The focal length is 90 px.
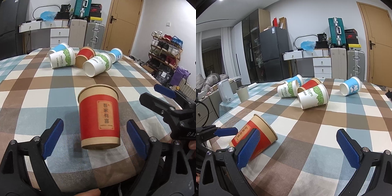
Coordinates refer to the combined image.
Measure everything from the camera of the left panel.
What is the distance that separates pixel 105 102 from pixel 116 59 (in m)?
0.451

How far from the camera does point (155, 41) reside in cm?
169.7

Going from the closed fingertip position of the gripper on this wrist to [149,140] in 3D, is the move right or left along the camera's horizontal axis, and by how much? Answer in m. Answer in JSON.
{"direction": "right", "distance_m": 0.052}

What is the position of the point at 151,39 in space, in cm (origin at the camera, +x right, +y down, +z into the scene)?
(158.1, -167.2, 194.2)

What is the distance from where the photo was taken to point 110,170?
12.6 centimetres

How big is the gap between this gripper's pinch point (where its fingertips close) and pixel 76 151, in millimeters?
75

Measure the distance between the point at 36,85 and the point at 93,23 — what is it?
6.279 ft

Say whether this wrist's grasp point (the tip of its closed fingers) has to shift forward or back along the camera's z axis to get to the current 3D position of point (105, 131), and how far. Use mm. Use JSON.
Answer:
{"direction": "back", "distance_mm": 23}

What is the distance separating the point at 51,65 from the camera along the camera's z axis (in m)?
0.362

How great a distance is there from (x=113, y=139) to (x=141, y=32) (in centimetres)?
336.9

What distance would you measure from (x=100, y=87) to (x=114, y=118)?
0.163ft

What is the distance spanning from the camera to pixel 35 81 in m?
0.261

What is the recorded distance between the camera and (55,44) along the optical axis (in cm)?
156.3

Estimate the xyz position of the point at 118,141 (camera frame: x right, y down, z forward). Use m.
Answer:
(0.027, 0.057, 0.110)

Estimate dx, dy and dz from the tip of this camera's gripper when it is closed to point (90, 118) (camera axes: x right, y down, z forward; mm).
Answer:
(-5, -4, -13)

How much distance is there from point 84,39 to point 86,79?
1.776 metres

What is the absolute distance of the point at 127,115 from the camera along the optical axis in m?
0.239

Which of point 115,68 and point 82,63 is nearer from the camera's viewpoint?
point 82,63

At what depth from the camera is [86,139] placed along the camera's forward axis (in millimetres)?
109

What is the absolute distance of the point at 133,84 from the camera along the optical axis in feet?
1.276

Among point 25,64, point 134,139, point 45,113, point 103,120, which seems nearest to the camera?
point 134,139

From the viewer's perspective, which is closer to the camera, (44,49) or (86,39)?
(44,49)

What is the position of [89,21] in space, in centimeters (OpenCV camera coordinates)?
(-17.1, -167.9, 152.5)

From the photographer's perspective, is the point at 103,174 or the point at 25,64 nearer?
the point at 103,174

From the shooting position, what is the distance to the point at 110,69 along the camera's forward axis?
1.479ft

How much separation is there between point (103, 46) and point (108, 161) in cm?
285.6

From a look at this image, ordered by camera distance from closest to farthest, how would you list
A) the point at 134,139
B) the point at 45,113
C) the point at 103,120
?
the point at 134,139 < the point at 103,120 < the point at 45,113
